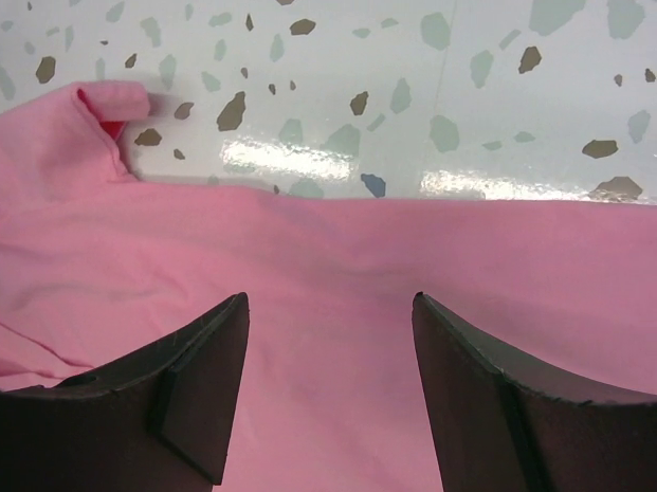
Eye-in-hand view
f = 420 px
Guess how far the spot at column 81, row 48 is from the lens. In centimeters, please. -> approximately 26.4 cm
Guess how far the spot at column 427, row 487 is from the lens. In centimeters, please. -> approximately 22.0 cm
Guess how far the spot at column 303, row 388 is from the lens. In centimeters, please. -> approximately 23.7 cm
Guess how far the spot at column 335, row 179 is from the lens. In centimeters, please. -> approximately 22.3 cm
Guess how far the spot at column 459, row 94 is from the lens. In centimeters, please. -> approximately 20.3 cm
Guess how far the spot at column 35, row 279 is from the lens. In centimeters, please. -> approximately 28.9 cm
